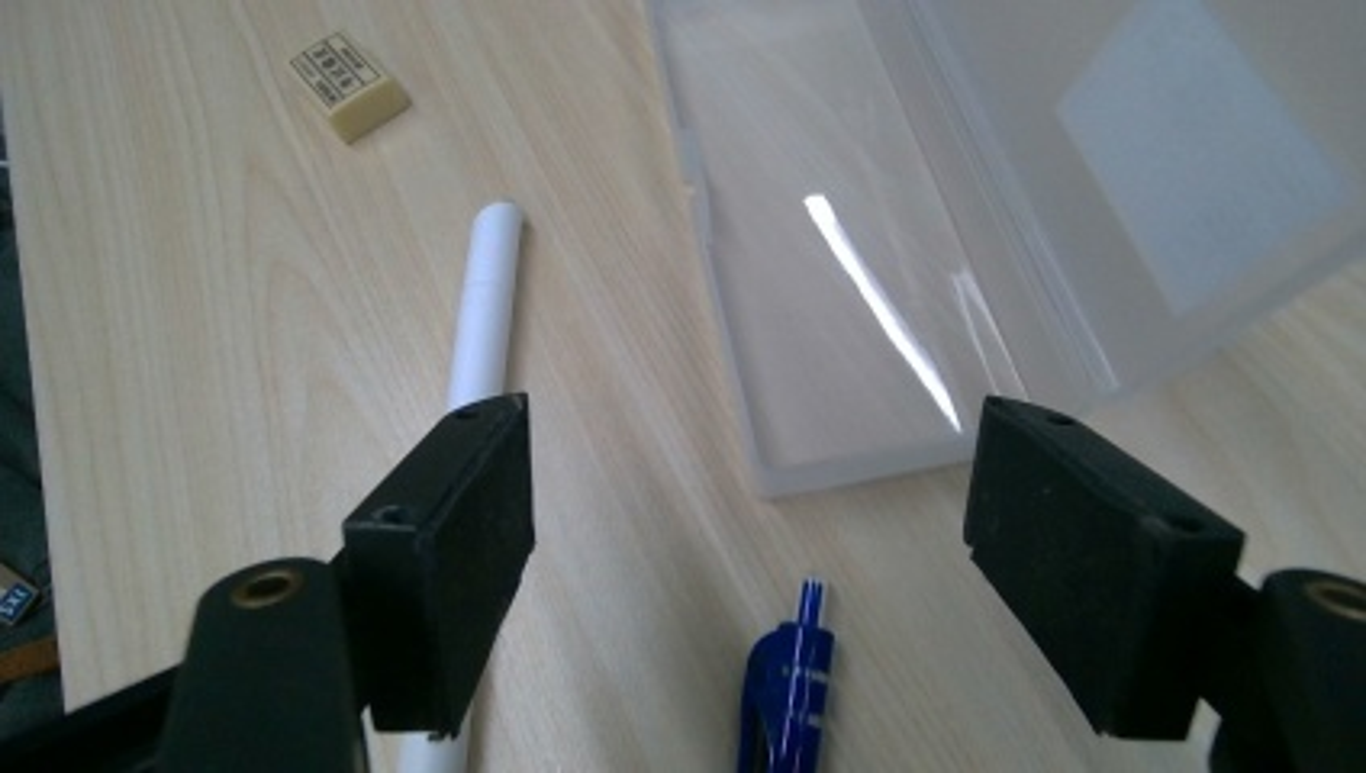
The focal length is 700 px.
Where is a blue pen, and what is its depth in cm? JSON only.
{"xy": [787, 677], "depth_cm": 13.3}
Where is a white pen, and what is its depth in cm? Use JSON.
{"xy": [481, 323], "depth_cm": 17.1}
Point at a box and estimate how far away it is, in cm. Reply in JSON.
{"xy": [839, 243], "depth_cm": 18.6}
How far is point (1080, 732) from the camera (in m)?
0.134
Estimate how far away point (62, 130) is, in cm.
22.6
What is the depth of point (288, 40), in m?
0.237
